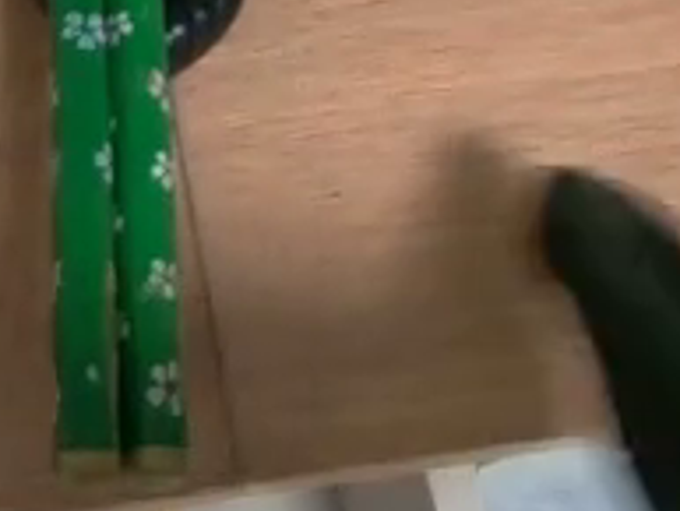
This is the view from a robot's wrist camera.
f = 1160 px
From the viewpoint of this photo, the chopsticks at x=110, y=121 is 130 mm away.
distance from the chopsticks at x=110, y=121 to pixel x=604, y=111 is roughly 65 mm
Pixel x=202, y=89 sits 148 mm from the camera.
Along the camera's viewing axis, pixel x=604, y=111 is 160 mm out.
